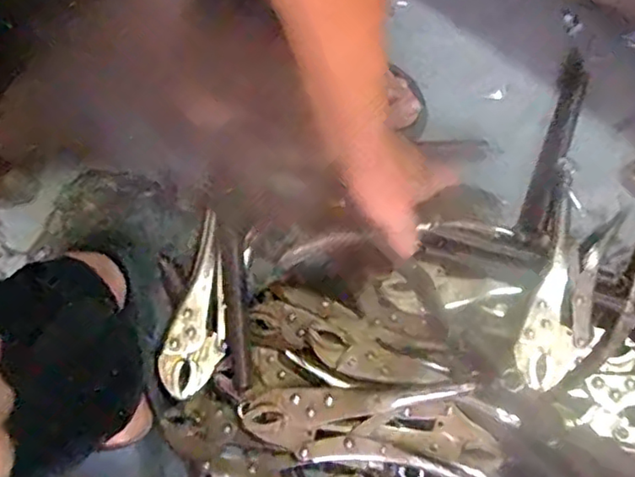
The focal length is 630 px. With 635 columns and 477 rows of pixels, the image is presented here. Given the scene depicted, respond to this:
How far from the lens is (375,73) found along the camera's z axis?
413mm

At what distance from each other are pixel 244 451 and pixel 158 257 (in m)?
0.205

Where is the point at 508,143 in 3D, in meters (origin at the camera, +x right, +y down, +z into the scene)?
(0.210, -0.105, 0.669)

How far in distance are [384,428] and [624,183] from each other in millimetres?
371

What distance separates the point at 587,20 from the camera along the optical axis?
2.287ft

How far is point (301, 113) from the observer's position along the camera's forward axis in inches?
25.19

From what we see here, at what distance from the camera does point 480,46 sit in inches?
27.93

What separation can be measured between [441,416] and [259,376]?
0.173 m

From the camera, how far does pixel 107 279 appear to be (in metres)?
0.630

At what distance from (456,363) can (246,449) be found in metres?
0.206

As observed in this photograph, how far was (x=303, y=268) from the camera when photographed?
64.1 cm

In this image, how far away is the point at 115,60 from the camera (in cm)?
63.3

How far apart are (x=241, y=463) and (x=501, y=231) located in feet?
1.086

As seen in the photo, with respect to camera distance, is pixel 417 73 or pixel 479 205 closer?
pixel 479 205

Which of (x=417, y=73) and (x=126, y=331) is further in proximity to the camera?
(x=417, y=73)

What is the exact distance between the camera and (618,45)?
69.5 centimetres

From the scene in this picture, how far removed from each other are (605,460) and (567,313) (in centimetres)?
13.4

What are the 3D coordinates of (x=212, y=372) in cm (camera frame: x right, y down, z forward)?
(-9.7, 12.6, 60.7)

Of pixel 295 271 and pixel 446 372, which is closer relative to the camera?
pixel 446 372

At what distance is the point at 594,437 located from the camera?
559 mm

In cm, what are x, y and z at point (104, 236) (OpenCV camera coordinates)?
(-20.7, -0.2, 63.6)
